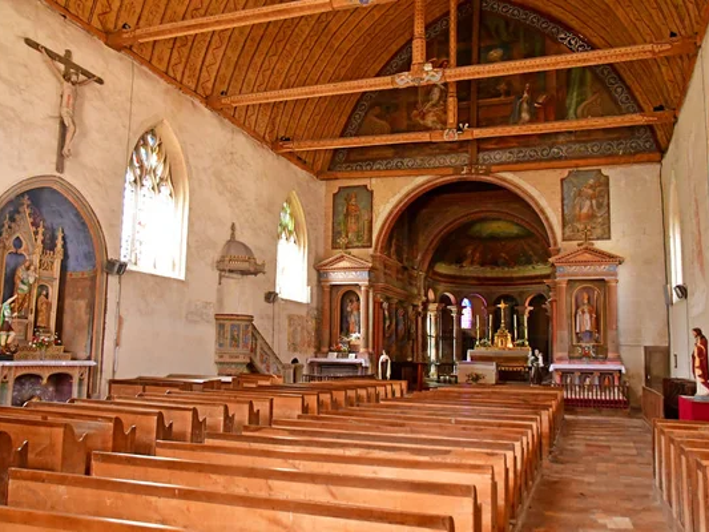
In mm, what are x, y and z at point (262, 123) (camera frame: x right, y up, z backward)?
(-2305, 3593, -15776)

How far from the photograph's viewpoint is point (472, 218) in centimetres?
2358

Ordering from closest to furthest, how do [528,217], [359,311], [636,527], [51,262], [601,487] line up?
[636,527] → [601,487] → [51,262] → [359,311] → [528,217]

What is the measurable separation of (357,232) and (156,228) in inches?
304

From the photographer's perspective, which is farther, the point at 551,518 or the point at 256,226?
the point at 256,226

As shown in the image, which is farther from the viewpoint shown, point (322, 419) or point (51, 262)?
point (51, 262)

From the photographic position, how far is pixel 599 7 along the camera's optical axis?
1408 cm

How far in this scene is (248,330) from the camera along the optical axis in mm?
13385

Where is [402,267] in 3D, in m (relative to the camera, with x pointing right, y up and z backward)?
(1.66, -0.07, -21.69)

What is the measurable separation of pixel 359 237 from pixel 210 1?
8.57m

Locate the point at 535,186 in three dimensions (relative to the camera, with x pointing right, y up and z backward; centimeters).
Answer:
(510, 223, -1765)

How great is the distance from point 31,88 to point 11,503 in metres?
8.37

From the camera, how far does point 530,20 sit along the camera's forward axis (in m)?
17.0

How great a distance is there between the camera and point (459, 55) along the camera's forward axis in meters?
18.2

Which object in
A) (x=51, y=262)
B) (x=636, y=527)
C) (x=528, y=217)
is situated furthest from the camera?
(x=528, y=217)

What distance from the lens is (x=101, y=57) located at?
1076 centimetres

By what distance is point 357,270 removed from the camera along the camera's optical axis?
18422 mm

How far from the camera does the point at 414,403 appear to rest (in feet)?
23.5

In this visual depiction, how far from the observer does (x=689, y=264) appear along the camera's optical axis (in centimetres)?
1267

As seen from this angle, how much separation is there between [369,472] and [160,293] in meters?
9.66

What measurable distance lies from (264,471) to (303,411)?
3939 millimetres

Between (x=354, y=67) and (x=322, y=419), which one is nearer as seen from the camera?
(x=322, y=419)

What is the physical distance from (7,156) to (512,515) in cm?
816
